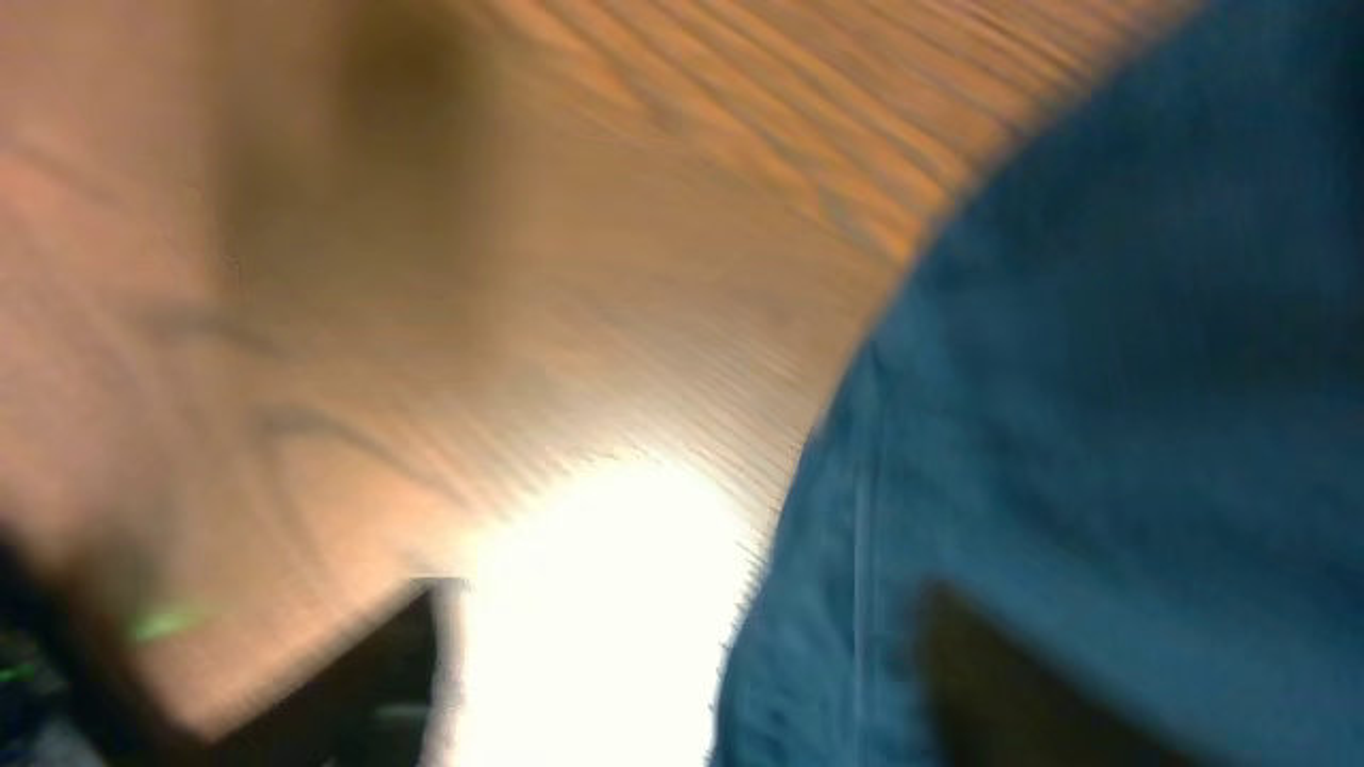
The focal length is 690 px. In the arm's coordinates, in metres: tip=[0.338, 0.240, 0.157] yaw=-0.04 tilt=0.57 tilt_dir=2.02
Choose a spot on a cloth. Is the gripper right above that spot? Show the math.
Cloth: at (1081, 457)
Where the gripper would land: (809, 507)
Error right in the image ≈ 0.089 m
Error up in the image ≈ 0.021 m
Image right, in the arm's axes = (cos(yaw), sin(yaw)) = (cos(-0.04), sin(-0.04)) = (0.999, -0.040)
Image up, in the arm's axes = (-sin(yaw), cos(yaw)) = (0.040, 0.999)
Move = error right × image right + error up × image up = 0.089 × (0.999, -0.040) + 0.021 × (0.040, 0.999) = (0.090, 0.017) m
New position = tip + move = (0.338, 0.240) + (0.090, 0.017) = (0.428, 0.257) m
Length of the move = √(0.090² + 0.017²) = 0.092 m
Lined up (within 0.02 m)? 0.092 ≥ 0.02, so no
